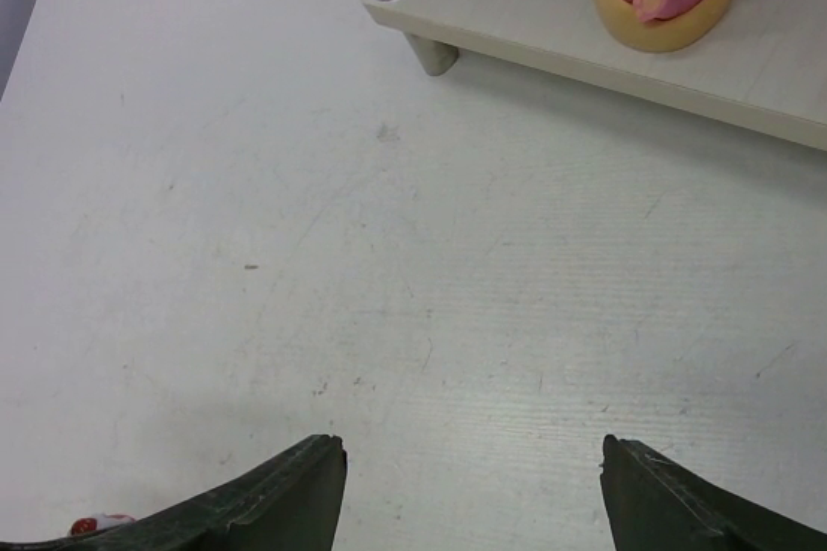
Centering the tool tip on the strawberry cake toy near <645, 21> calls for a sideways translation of 7.2 centimeters right.
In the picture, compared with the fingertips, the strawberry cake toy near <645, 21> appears higher.
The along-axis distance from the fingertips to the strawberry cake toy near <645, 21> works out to 17.0 centimeters.
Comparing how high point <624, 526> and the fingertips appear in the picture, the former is lower.
